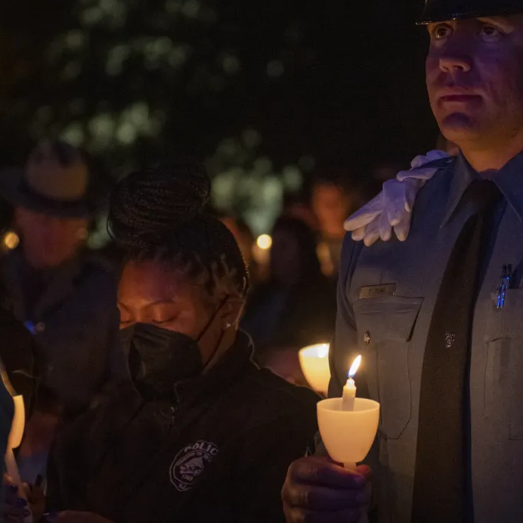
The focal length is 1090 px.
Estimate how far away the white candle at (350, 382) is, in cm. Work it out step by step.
Edge pixels: (356, 355), (347, 410)
Physical span ≈ 13.8 cm
Span in pixels = sqrt((356 - 347)^2 + (410 - 355)^2) = 56 px
Depth = focal length * physical span / span in pixels = 1090 * 13.8 / 56 = 268.6 cm
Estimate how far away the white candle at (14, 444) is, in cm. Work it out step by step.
Edge pixels: (19, 395), (19, 495)
Physical span ≈ 32.2 cm
Span in pixels = 495 - 395 = 100 px
Depth = focal length * physical span / span in pixels = 1090 * 32.2 / 100 = 351.0 cm
